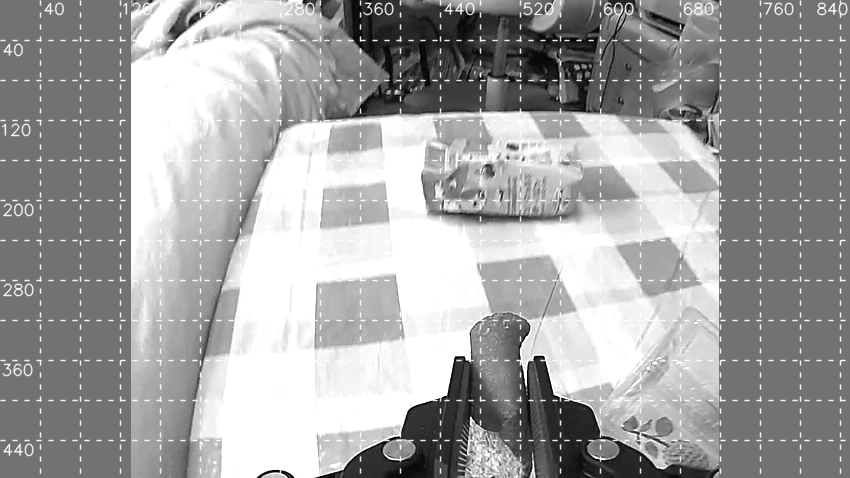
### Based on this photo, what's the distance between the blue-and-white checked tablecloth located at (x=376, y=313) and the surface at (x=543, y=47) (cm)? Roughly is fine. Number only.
154

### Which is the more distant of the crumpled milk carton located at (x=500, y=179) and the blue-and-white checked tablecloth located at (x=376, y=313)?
crumpled milk carton

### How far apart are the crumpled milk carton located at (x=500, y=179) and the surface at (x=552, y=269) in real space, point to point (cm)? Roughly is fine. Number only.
8

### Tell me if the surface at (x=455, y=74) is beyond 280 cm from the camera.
no

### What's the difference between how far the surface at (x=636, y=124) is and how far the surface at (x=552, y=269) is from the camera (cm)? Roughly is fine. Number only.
16

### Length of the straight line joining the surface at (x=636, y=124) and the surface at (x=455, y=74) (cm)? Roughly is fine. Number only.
116

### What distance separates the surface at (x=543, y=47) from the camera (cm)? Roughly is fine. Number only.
148

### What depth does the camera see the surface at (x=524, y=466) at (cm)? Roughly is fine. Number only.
10

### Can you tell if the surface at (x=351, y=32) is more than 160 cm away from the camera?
no

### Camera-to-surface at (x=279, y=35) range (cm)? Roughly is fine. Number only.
58

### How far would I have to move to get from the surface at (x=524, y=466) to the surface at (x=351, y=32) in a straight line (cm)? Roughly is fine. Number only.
139

